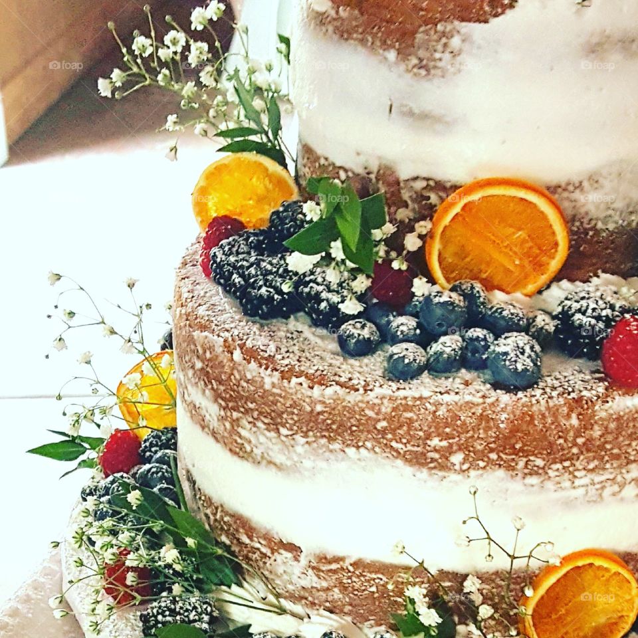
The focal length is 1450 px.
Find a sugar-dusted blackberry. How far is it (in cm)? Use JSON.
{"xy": [587, 319], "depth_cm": 45.4}
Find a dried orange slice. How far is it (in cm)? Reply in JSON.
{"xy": [498, 237], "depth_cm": 46.0}
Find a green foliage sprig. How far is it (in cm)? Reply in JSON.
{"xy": [341, 223], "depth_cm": 45.8}
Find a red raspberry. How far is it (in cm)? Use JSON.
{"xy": [121, 583], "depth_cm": 53.5}
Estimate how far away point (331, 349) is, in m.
0.470
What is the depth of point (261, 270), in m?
0.482
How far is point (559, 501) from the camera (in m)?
0.455
